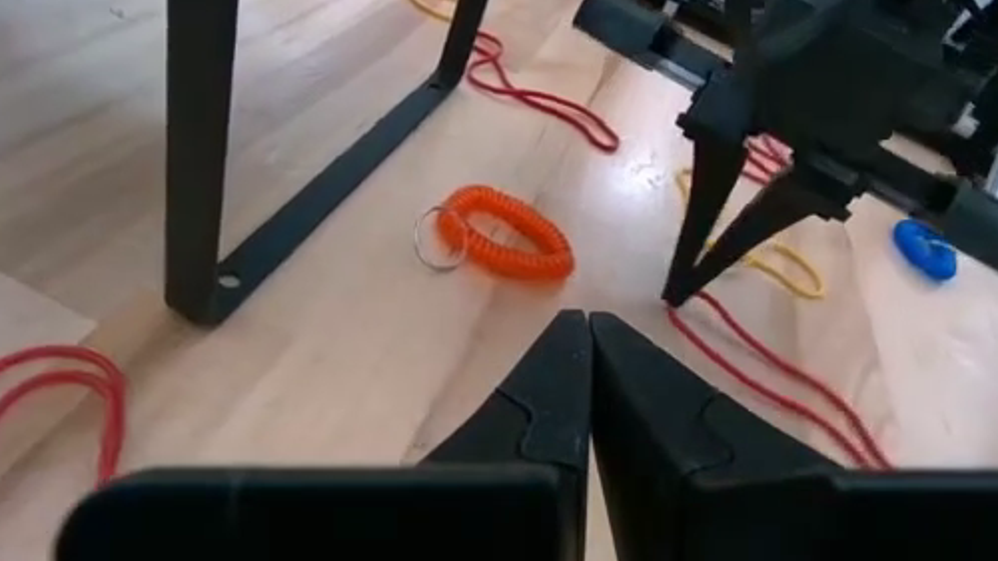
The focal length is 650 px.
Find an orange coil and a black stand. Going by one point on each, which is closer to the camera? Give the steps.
Orange coil: pixel (513, 264), depth ≈ 25.6 cm
Black stand: pixel (212, 284), depth ≈ 17.9 cm
Compare the depths: 17.9 < 25.6
Closer to the camera: black stand
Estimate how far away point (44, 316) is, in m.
0.18
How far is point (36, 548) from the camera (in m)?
0.14
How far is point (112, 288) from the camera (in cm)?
19.0
